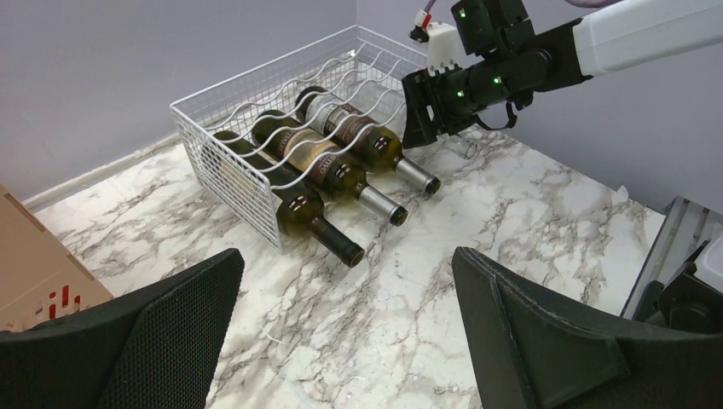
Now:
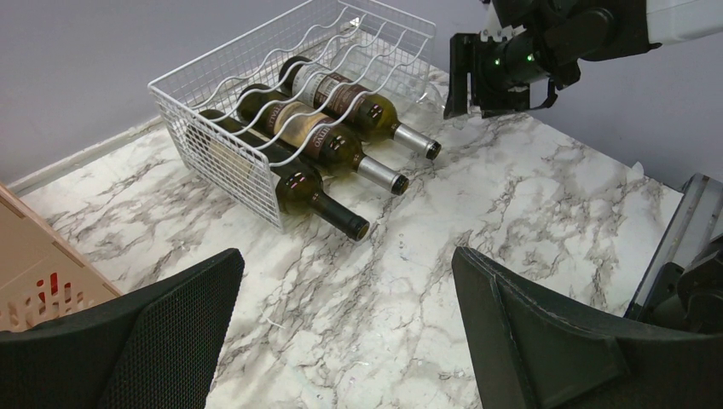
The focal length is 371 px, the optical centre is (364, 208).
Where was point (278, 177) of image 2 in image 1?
[280, 200]
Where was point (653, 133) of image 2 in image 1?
[635, 158]
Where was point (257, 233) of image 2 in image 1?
[258, 252]
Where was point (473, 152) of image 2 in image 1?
[465, 175]
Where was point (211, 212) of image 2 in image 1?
[213, 231]
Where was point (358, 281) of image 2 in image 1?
[355, 298]
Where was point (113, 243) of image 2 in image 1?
[118, 260]
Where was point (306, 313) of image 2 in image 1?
[305, 329]
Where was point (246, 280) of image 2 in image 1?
[247, 297]
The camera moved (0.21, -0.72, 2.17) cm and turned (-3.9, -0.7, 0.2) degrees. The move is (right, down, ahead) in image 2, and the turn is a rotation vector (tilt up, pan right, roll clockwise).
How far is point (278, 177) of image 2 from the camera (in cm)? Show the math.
Match in image 1: (280, 200)
Lens distortion: small
Without the rotation = (280, 200) rotated by (3.9, 0.7, -0.2) degrees = (284, 175)
Shift in x = 284 - 278 = 6 px, too small to triangulate
Depth ≈ 45.9 cm
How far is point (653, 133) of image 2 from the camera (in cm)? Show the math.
Match in image 1: (635, 158)
Lens distortion: small
Without the rotation = (635, 158) rotated by (3.9, 0.7, -0.2) degrees = (645, 130)
Shift in x = 645 - 653 = -8 px, too small to triangulate
Depth ≈ 60.4 cm
